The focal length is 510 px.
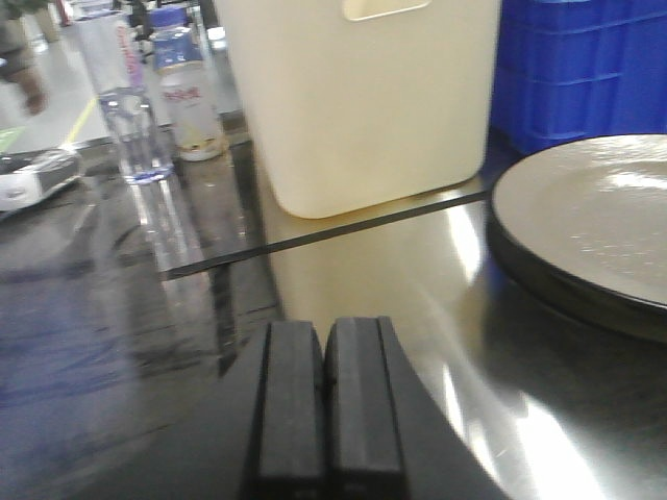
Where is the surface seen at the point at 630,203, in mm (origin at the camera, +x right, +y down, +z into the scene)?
(227, -17, 380)

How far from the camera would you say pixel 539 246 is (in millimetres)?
314

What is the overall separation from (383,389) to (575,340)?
11.97 inches

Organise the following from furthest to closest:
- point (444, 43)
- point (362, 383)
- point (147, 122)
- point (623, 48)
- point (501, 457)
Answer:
point (147, 122)
point (623, 48)
point (444, 43)
point (501, 457)
point (362, 383)

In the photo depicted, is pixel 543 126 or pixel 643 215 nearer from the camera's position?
pixel 643 215

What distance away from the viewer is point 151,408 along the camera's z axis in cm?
34.4

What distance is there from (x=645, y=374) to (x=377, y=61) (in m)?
0.304

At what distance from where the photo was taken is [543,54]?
50.3cm

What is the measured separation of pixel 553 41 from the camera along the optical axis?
1.594ft

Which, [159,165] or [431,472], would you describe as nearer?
[431,472]

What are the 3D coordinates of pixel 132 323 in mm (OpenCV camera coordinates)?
(-154, 80, 424)

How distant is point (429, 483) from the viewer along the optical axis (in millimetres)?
66

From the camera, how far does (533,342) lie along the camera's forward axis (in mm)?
346

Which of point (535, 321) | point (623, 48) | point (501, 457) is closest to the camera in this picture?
point (501, 457)

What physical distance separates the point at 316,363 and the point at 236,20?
39.4 cm

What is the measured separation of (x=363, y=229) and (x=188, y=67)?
0.328 metres

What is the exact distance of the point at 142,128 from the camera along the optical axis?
25.55 inches

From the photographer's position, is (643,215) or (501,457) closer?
(501,457)

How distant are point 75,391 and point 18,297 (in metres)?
0.166

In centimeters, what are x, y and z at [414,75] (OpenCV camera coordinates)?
(8.3, -13.4, 45.7)

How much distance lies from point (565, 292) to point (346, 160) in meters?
0.249

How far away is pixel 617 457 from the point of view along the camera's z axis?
0.270m

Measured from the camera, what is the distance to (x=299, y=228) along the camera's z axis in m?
0.517
